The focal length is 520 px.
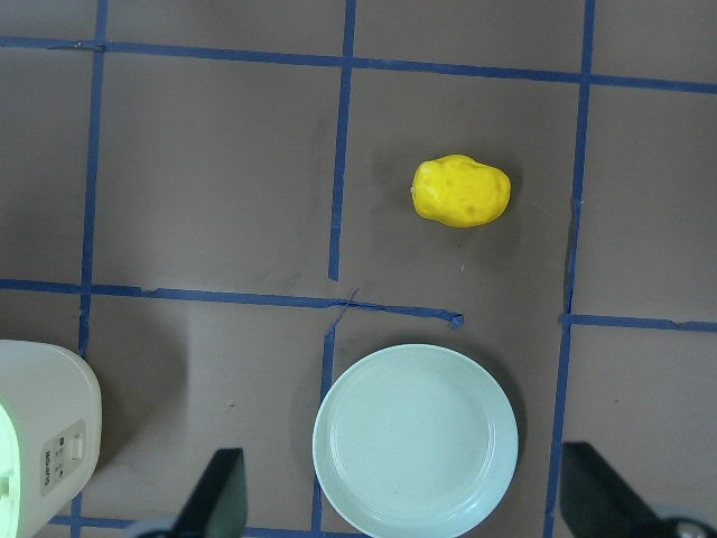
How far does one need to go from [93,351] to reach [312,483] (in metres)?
0.258

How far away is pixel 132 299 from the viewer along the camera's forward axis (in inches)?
20.37

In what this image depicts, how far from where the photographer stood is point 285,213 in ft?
1.690

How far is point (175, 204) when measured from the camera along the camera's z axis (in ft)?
1.685

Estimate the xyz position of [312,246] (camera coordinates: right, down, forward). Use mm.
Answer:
(-53, -19, 517)

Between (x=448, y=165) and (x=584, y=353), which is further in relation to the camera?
(x=584, y=353)

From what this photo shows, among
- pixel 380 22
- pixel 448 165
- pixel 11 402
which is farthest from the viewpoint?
pixel 380 22

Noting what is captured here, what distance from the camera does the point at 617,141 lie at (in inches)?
20.26

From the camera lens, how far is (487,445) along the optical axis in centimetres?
51.8

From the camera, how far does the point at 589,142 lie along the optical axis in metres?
0.514

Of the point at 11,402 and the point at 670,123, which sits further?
the point at 670,123

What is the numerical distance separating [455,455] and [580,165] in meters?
0.316

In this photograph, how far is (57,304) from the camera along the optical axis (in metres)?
0.517

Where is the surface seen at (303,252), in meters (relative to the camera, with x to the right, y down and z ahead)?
(-0.062, -0.013, 0.517)

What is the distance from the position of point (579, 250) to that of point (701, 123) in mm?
175

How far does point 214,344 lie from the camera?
52.0 centimetres

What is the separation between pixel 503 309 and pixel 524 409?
0.343ft

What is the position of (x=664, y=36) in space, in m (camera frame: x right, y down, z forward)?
(0.297, -0.227, 0.511)

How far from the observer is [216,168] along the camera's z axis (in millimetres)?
512

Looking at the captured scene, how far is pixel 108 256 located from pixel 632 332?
53.2 cm

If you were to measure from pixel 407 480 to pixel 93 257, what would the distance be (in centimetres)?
38.5

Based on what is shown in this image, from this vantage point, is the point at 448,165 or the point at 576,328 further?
the point at 576,328

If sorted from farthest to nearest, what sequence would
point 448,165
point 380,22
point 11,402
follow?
point 380,22 → point 448,165 → point 11,402
